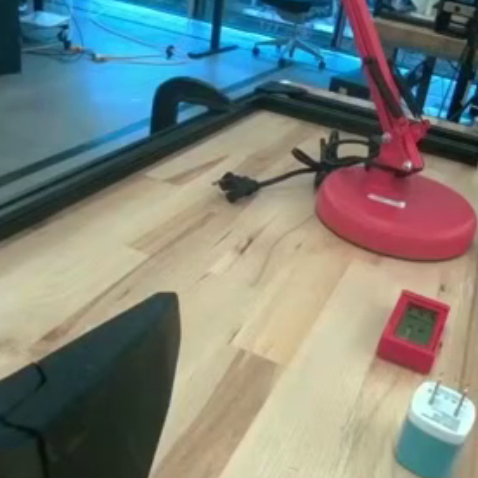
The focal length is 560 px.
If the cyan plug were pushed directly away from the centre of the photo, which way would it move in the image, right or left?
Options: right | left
right
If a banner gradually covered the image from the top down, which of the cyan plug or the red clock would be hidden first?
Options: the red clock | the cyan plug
the red clock
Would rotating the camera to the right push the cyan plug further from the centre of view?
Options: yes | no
no
